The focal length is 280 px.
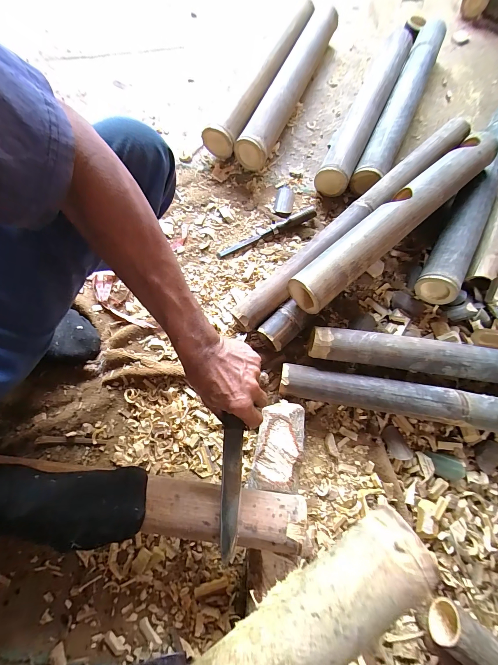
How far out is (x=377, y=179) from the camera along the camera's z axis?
0.60 meters

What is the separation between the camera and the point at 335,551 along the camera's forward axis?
25.6 centimetres

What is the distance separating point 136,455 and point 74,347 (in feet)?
0.74

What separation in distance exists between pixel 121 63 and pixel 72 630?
3.933 ft

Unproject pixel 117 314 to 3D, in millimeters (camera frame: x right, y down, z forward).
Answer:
(-263, -36, 564)

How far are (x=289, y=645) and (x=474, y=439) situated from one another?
0.46m

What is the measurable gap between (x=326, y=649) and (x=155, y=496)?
257mm

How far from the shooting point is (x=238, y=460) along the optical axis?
14.99 inches

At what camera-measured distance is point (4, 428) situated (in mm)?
501

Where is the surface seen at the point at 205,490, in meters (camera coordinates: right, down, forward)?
(-0.062, 0.224, 0.398)

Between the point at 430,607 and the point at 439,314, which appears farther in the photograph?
the point at 439,314

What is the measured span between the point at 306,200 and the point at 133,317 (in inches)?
18.64

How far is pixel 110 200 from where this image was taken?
10.48 inches

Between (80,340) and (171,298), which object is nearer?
(171,298)

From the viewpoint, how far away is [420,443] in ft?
1.63

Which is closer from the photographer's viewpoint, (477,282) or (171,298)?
(171,298)

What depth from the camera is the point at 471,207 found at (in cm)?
57.0

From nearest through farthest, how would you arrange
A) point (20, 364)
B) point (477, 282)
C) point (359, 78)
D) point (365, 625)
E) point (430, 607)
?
point (365, 625), point (20, 364), point (430, 607), point (477, 282), point (359, 78)

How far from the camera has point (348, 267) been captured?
18.46 inches

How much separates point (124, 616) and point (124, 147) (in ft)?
2.14

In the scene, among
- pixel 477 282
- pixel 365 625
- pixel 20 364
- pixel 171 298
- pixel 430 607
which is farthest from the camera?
pixel 477 282

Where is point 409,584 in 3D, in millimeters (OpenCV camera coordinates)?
(130, 204, 227)

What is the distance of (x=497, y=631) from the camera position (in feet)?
1.38
